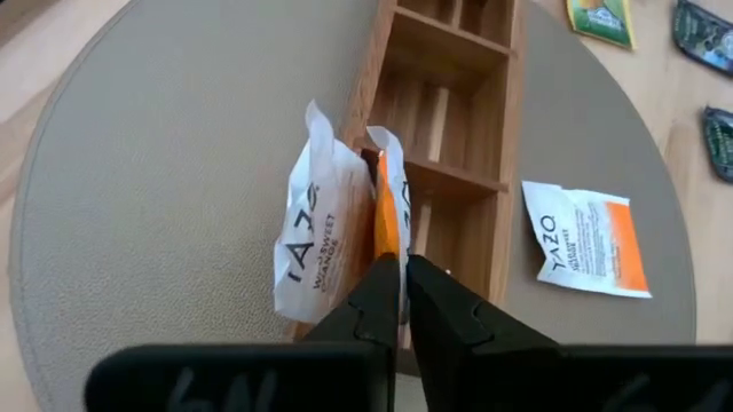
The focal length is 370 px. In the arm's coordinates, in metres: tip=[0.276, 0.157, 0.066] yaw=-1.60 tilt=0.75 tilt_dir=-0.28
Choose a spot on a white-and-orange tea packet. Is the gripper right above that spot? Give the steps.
White-and-orange tea packet: pixel (388, 195)
Where the gripper would land: (355, 305)
Error right in the picture ≈ -0.008 m (as if seen from straight overhead; perspective puts the point's pixel right of the landing spot)
Error up in the picture ≈ 0.020 m
Picture right, in the arm's axes = (cos(yaw), sin(yaw)) = (cos(-1.60), sin(-1.60)) = (-0.029, -1.000)
Picture up, in the arm's axes = (-sin(yaw), cos(yaw)) = (1.000, -0.029)
Move = error right · picture right + error up · picture up = -0.008 · (-0.029, -1.000) + 0.020 · (1.000, -0.029) = (0.020, 0.007) m
Target = tip + move = (0.276, 0.157) + (0.020, 0.007) = (0.296, 0.164) m
Distance to move = √(0.020² + 0.007²) = 0.021 m
Lined up (within 0.02 m)? 0.021 ≥ 0.02, so no
